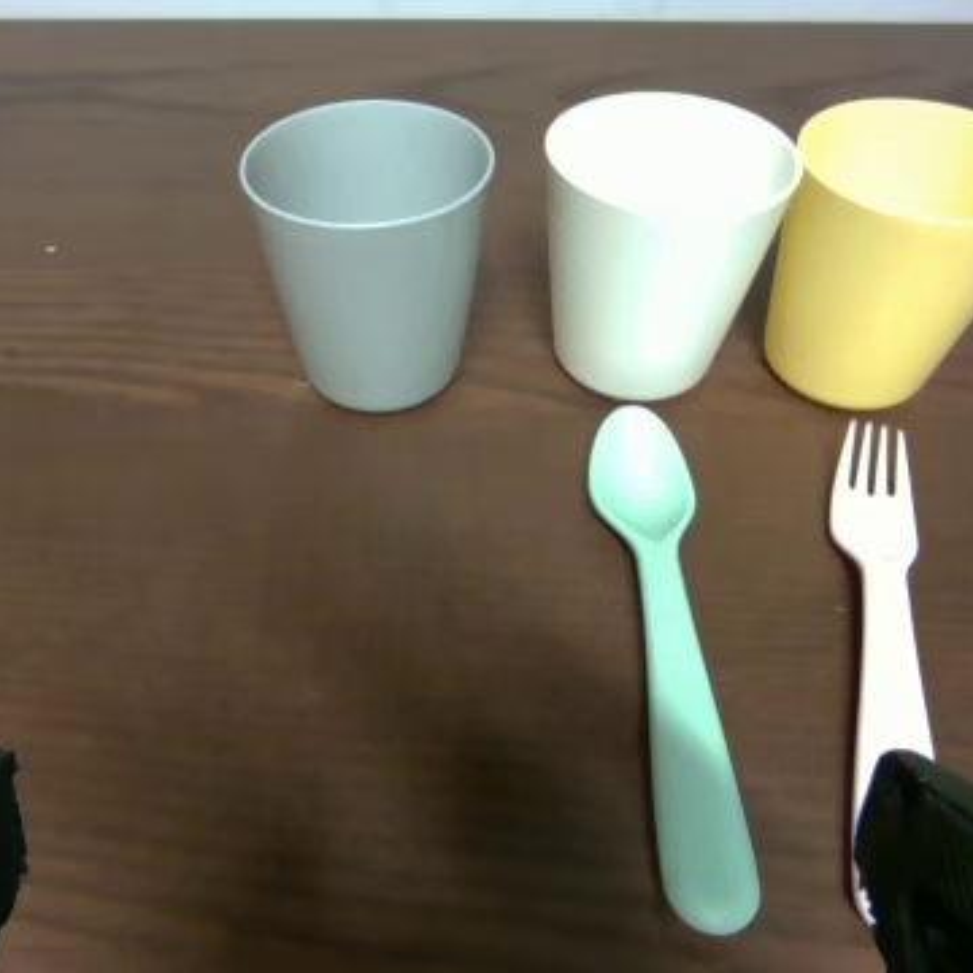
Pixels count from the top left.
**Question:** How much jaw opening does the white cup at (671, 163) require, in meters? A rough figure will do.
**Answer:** 0.07 meters

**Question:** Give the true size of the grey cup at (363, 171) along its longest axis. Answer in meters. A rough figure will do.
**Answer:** 0.10 meters

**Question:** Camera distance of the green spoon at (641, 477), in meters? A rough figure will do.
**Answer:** 0.28 meters

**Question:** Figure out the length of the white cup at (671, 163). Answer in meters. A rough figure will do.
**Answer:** 0.10 meters

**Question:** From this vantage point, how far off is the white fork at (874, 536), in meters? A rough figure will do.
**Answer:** 0.27 meters

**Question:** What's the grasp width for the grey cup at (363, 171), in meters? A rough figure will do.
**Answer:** 0.06 meters

